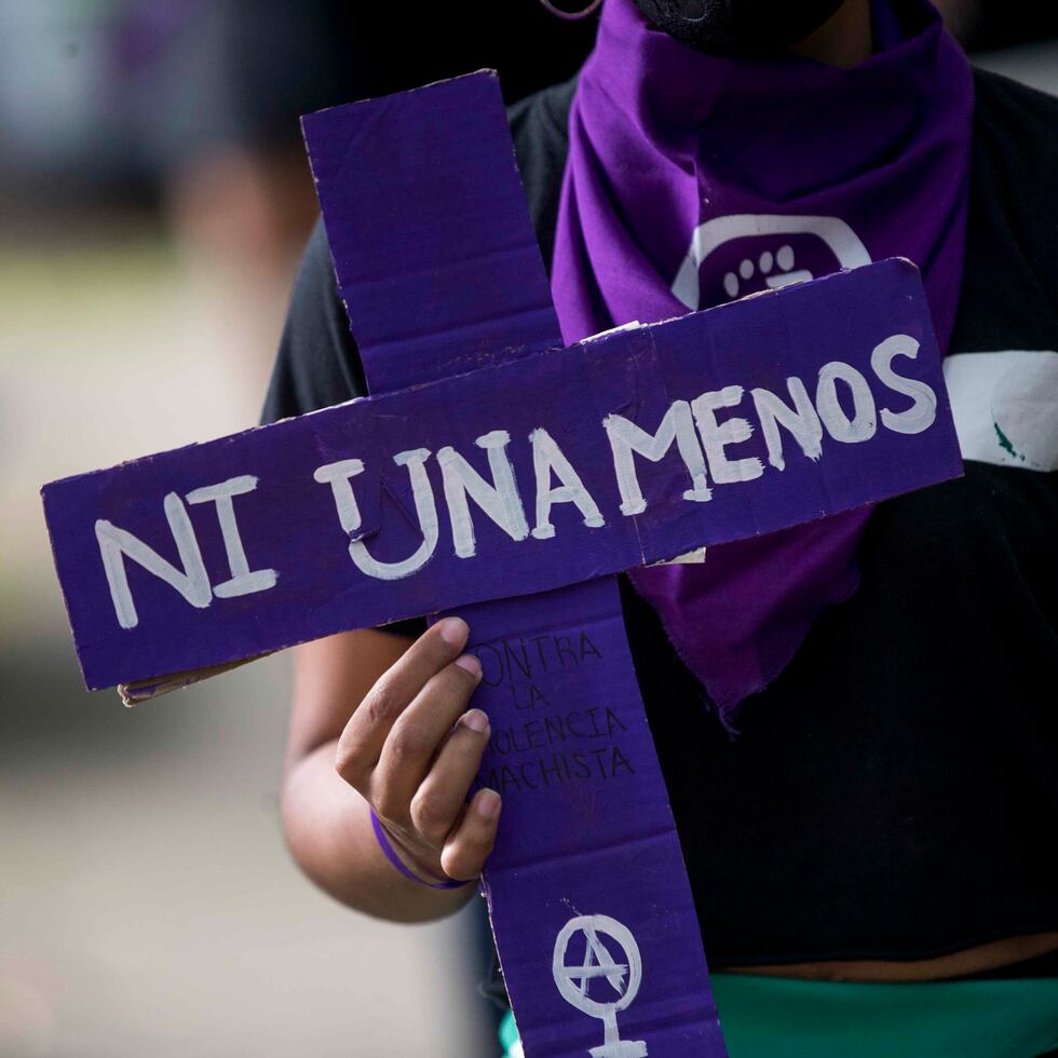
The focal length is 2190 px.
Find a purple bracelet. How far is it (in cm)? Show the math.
Location: (401, 863)
Opposite edges: (371, 827), (459, 887)
Apparent span = sqrt((459 - 371)^2 + (887 - 827)^2) = 107 px
Actual span ≈ 4.0 cm
Depth = focal length * actual span / apparent span = 2190 * 4.0 / 107 = 81.9 cm
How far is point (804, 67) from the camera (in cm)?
88.2
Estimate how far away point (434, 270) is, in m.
0.763
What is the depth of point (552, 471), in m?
0.752
